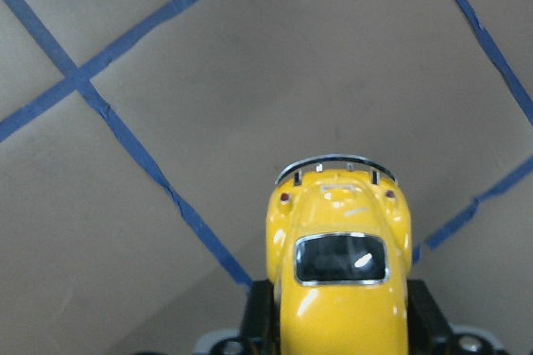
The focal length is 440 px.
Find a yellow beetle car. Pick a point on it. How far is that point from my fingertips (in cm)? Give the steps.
Where the fingertips would meet: at (336, 305), depth ≈ 16.0 cm
Yellow beetle car: at (338, 237), depth ≈ 13.2 cm
Ahead = object depth - fingertip depth = 13.2 - 16.0 = -2.8 cm
Right of the fingertips ≈ -0.1 cm
Down from the fingertips ≈ -3.0 cm
Distance = √(ahead² + right² + down²) = √((-2.8)² + (-0.1)² + (-3.0)²) = 4.1 cm
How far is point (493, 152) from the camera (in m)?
0.320
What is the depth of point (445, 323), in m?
0.124
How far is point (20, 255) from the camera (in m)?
0.286
